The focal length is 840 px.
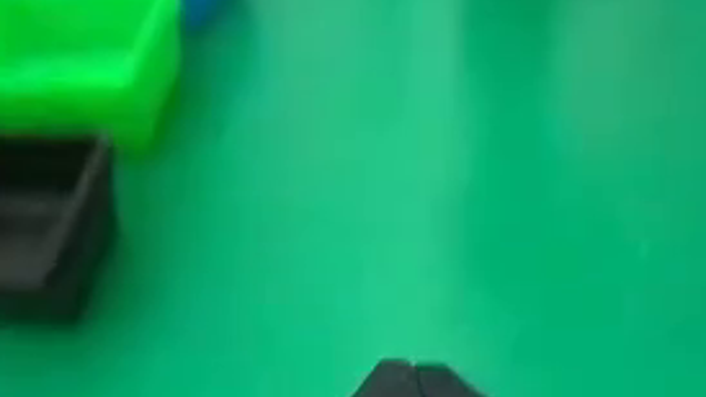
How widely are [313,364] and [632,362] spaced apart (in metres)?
0.170

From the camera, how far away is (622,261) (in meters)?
0.484

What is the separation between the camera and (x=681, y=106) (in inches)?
22.58

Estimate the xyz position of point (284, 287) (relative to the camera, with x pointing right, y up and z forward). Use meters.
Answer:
(-0.041, -0.054, 0.496)

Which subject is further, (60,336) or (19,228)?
(19,228)

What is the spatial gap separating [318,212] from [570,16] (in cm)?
27.1

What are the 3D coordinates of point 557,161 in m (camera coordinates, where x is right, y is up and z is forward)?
(0.133, 0.023, 0.549)

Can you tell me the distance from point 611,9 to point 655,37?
0.159 ft

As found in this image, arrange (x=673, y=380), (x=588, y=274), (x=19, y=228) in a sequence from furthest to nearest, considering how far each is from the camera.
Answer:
1. (x=19, y=228)
2. (x=588, y=274)
3. (x=673, y=380)

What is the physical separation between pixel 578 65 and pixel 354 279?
250mm

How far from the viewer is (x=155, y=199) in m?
0.561

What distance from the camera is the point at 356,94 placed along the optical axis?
0.618 m

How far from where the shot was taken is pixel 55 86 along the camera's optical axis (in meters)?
0.538

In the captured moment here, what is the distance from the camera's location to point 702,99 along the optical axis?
578mm

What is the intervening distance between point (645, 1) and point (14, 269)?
50.3cm

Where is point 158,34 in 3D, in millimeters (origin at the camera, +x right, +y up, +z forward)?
(-136, 113, 588)

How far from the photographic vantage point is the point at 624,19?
649 millimetres

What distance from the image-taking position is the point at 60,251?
0.455m

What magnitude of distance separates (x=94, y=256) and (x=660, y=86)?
0.398 metres

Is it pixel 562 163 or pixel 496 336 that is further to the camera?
pixel 562 163

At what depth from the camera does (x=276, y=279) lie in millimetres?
500

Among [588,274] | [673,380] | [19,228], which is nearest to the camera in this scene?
[673,380]

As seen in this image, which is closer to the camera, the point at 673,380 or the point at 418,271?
the point at 673,380
